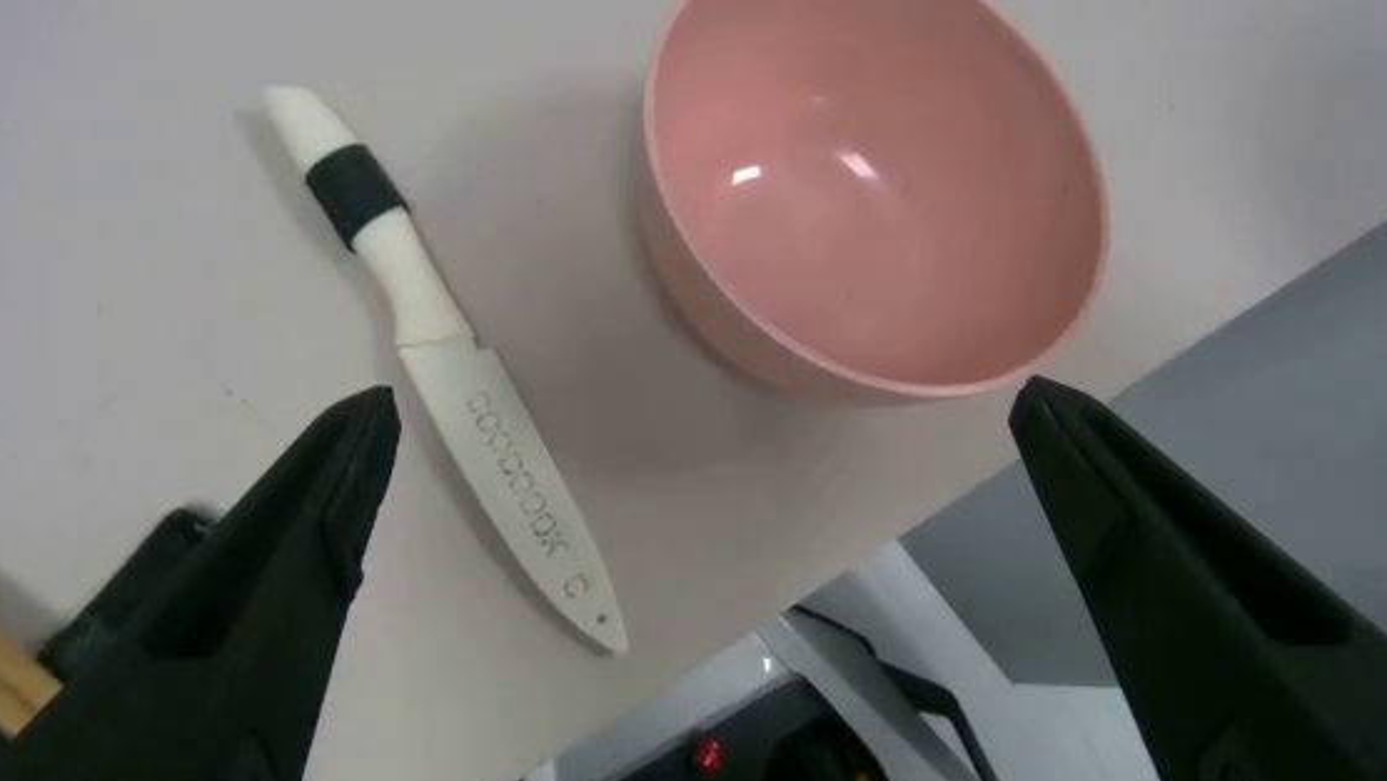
The breadth of the knife is about 3 centimetres.
In this photo, of the knife and the bowl, the one closer to the camera is the knife.
At full length, the knife measures close to 21 centimetres.
